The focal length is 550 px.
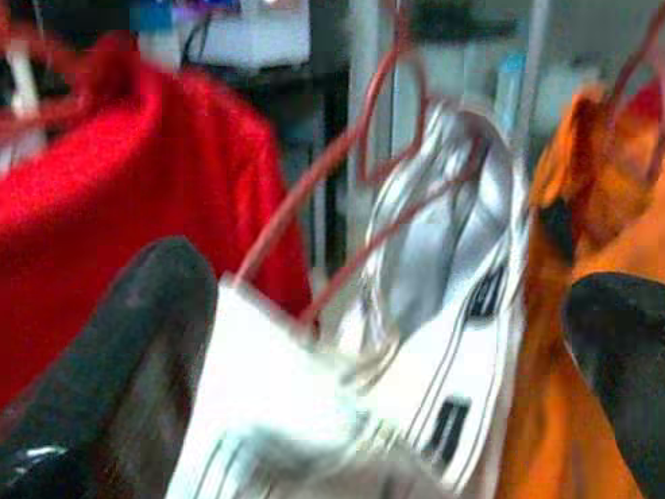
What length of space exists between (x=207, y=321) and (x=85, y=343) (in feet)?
0.083

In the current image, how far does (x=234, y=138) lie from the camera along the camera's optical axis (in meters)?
0.319

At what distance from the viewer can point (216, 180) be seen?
0.312 metres

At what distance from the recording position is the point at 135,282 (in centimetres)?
8.2

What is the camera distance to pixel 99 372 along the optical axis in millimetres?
65

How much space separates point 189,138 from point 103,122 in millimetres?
43

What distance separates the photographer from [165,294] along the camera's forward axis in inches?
3.16

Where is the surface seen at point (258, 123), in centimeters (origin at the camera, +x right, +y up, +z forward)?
(-4.6, 7.8, 33.6)

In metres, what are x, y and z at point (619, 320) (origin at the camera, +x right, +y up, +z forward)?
(0.047, -0.012, 0.086)

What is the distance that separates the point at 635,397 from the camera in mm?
83

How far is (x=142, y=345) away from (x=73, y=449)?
0.015 m

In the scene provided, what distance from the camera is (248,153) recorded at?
0.329 m

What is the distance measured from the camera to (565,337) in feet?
0.345

